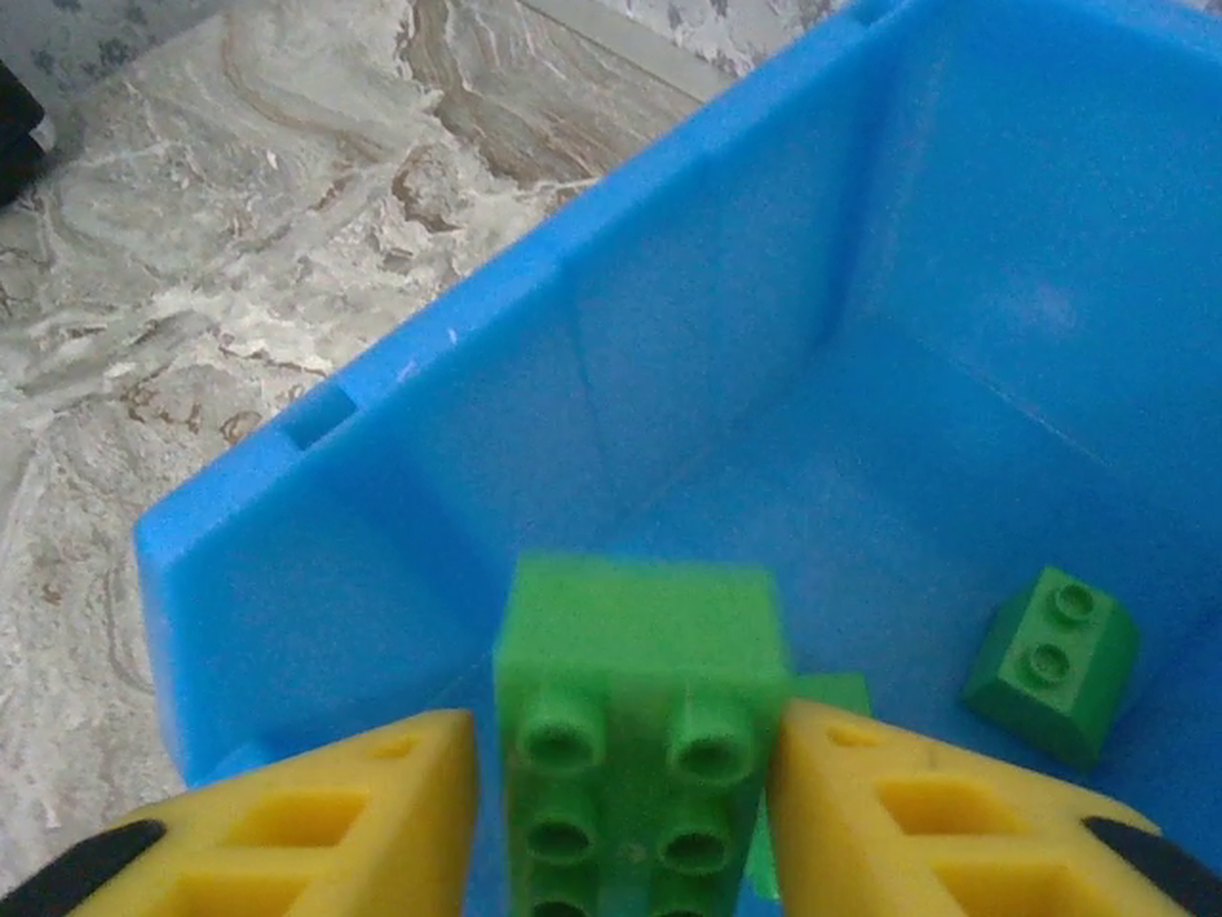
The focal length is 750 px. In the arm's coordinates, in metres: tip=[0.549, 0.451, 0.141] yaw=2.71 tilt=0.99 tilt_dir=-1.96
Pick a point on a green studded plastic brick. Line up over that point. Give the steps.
Green studded plastic brick: pixel (640, 726)
Spot straight below the gripper: (622, 741)
Offset right in the image: about 0.004 m
Offset up in the image: about -0.001 m
Image right, in the arm's axes = (cos(yaw), sin(yaw)) = (cos(2.71), sin(2.71)) = (-0.908, 0.418)
Image up, in the arm's axes = (-sin(yaw), cos(yaw)) = (-0.418, -0.908)
Move = offset right * image right + offset up * image up = 0.004 * (-0.908, 0.418) + (-0.001) * (-0.418, -0.908) = (-0.003, 0.003) m
New position = tip + move = (0.549, 0.451) + (-0.003, 0.003) = (0.546, 0.454) m
Distance to move = sqrt((-0.003)^2 + 0.003^2) = 0.004 m
Lined up to begin with (within 0.02 m)? 0.004 < 0.02, so yes
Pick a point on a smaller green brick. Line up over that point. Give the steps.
Smaller green brick: pixel (1051, 660)
Spot straight below the gripper: (622, 741)
Offset right in the image: about 0.092 m
Offset up in the image: about 0.028 m
Image right, in the arm's axes = (cos(yaw), sin(yaw)) = (cos(2.71), sin(2.71)) = (-0.908, 0.418)
Image up, in the arm's axes = (-sin(yaw), cos(yaw)) = (-0.418, -0.908)
Move = offset right * image right + offset up * image up = 0.092 * (-0.908, 0.418) + 0.028 * (-0.418, -0.908) = (-0.095, 0.013) m
New position = tip + move = (0.549, 0.451) + (-0.095, 0.013) = (0.454, 0.464) m
Distance to move = sqrt((-0.095)^2 + 0.013^2) = 0.096 m
Lined up to begin with (within 0.02 m)? 0.096 >= 0.02, so no
